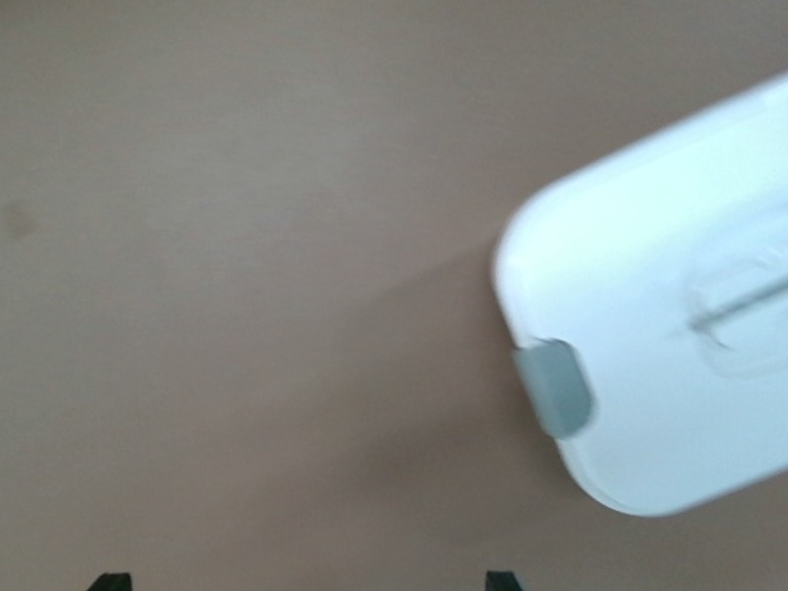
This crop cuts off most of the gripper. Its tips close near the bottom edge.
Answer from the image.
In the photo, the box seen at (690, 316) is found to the right of the gripper.
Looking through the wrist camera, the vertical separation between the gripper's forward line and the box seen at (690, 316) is 0.072 meters up.
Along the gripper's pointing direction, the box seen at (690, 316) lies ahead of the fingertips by 0.206 meters.
